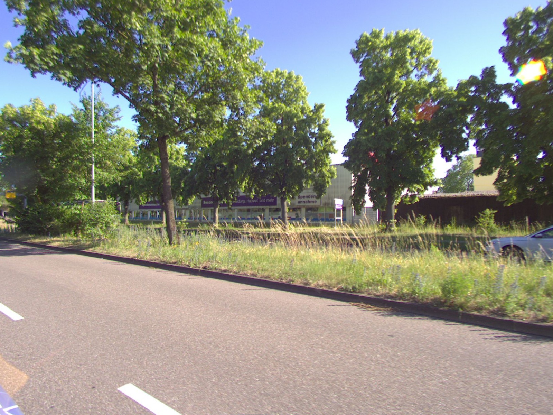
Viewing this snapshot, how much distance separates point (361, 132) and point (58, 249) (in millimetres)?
19713

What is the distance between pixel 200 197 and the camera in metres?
42.9

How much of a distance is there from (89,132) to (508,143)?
77.2 feet

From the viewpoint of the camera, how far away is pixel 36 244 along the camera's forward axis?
49.0 feet

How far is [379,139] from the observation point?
23840mm

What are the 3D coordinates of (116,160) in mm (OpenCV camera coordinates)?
(-9362, -2644, 19648)

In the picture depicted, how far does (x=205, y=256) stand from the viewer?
29.4ft

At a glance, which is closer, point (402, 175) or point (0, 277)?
point (0, 277)

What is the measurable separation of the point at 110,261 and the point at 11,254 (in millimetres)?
5226

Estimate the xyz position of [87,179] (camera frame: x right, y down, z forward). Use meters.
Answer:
(-10.20, -1.46, 18.06)

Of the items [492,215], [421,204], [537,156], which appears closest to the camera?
[537,156]

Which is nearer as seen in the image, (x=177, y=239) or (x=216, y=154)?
(x=177, y=239)

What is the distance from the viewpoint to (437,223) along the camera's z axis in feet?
106

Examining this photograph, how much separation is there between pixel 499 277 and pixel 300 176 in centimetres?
2467

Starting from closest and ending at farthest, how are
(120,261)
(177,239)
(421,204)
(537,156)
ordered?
(120,261) < (177,239) < (537,156) < (421,204)

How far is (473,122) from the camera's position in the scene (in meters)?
25.1

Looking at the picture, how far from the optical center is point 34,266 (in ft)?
30.9

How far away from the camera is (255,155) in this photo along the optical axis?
3120 centimetres

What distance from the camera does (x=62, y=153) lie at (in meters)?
17.8

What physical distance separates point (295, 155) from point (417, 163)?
9.47 metres

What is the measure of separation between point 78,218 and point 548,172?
27.3 meters

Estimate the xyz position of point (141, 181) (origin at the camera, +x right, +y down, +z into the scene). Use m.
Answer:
(-16.50, -3.14, 41.26)

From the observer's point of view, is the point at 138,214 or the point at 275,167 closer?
the point at 275,167
